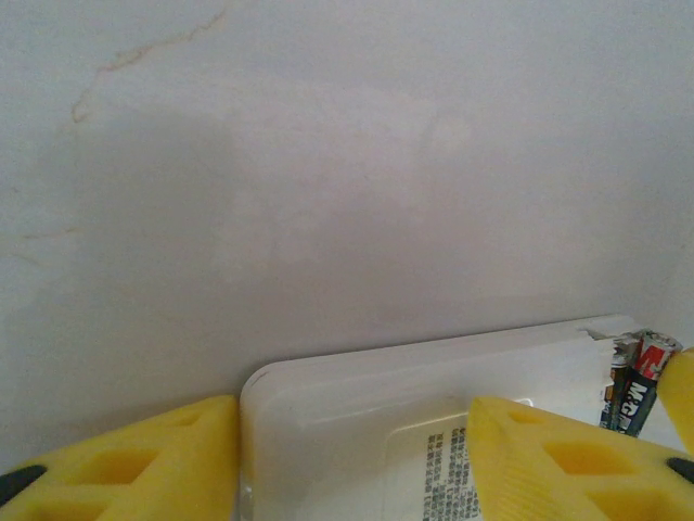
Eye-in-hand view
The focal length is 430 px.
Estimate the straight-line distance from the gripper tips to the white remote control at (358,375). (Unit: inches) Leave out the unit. 0.4
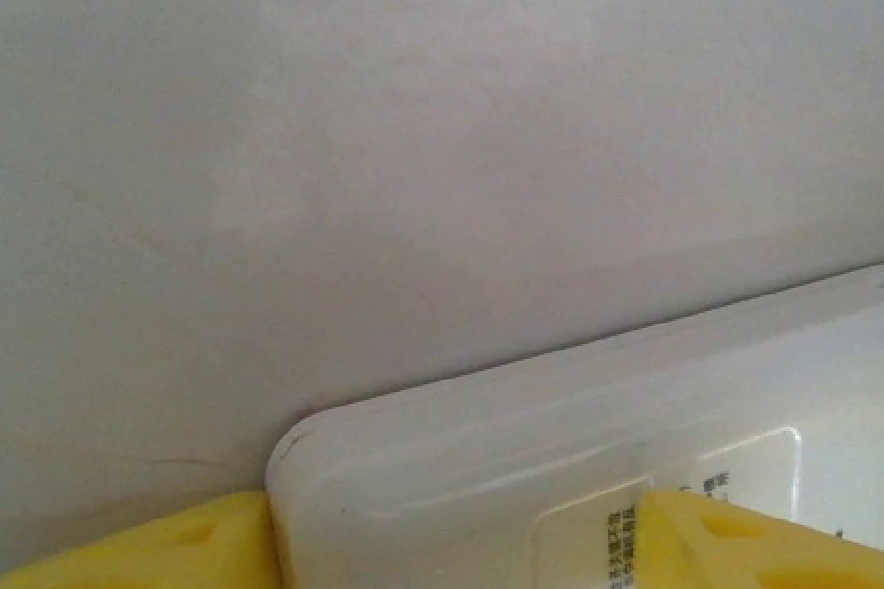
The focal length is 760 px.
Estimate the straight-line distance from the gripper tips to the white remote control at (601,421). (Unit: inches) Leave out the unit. 0.9
